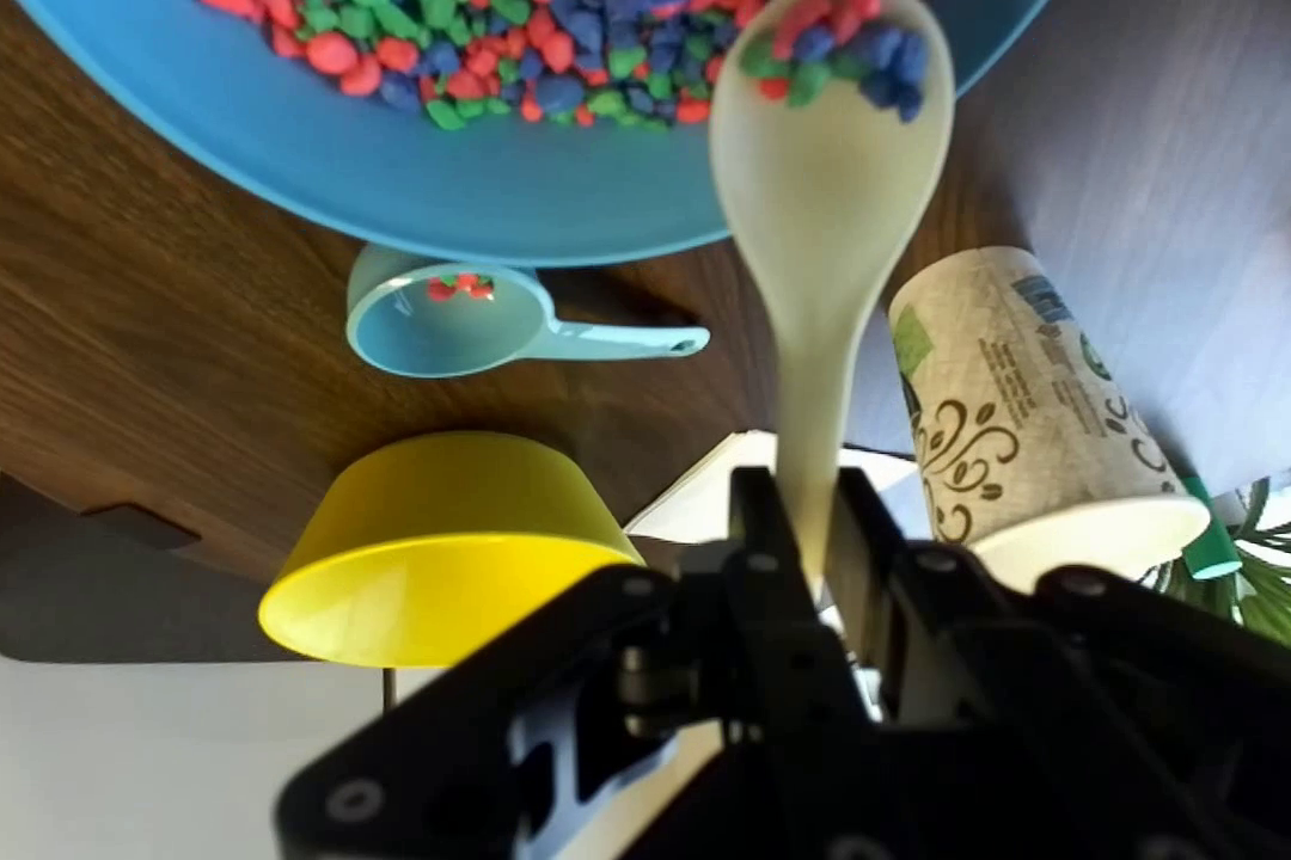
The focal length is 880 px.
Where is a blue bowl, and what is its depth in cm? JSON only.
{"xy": [512, 192], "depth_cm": 20.1}
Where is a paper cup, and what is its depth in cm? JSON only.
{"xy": [1053, 491], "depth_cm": 27.0}
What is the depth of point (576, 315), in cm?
31.3
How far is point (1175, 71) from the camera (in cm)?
26.7
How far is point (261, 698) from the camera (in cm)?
168.4
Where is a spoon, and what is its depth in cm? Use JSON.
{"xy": [825, 169], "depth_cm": 14.9}
